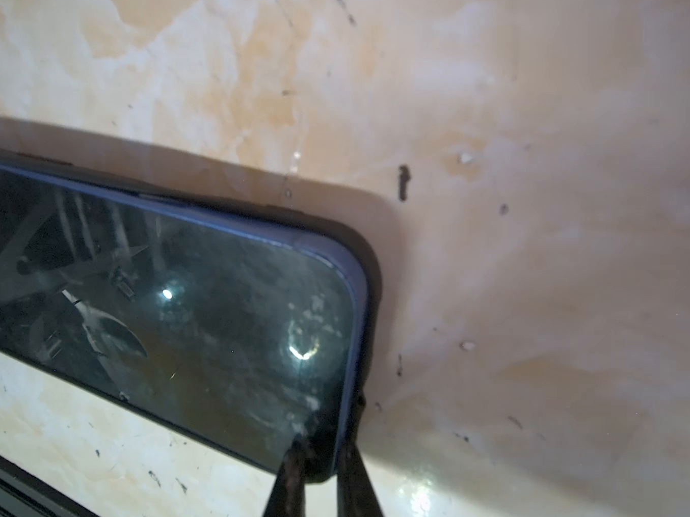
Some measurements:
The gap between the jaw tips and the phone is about 50 mm.
